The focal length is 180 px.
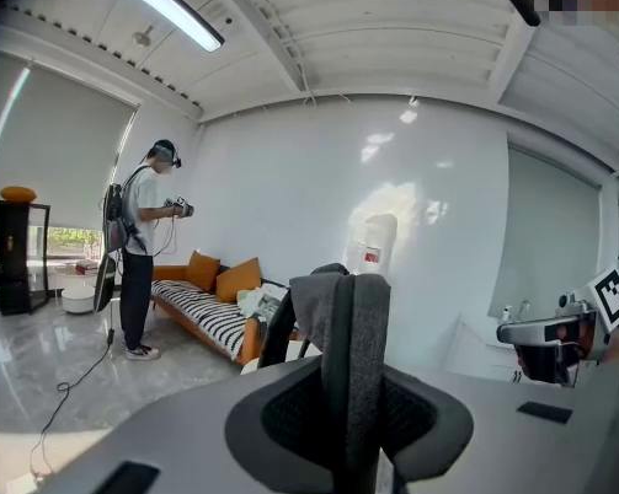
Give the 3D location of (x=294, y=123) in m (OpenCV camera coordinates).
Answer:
(-0.201, -1.392, 1.933)

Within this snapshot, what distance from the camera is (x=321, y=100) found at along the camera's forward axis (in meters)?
1.830

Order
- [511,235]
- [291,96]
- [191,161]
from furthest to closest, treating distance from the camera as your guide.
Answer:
[191,161], [291,96], [511,235]

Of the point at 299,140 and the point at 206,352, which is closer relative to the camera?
the point at 206,352

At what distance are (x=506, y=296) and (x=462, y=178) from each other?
1.068 meters

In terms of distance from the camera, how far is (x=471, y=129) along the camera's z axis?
1174mm

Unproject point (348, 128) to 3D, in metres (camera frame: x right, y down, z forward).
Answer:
(0.352, -1.186, 1.665)

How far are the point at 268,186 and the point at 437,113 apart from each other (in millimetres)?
1838

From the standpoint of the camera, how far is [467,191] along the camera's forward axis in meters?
1.182

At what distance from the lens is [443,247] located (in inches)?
48.61

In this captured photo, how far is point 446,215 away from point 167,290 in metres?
2.645

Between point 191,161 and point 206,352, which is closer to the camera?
point 206,352

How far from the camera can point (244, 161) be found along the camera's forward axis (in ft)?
7.100

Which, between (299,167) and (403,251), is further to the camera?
(299,167)

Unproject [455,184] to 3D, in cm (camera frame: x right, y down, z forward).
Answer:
(118.4, -55.0, 122.5)

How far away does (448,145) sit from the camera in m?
1.266

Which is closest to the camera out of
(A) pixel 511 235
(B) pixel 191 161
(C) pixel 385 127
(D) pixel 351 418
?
(D) pixel 351 418

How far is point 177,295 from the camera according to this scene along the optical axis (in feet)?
5.229

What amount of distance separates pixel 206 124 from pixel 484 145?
12.176ft

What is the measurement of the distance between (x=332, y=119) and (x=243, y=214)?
4.563 ft

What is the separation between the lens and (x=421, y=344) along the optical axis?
4.023ft

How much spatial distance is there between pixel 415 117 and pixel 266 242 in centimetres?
191.1

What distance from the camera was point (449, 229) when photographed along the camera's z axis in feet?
4.022
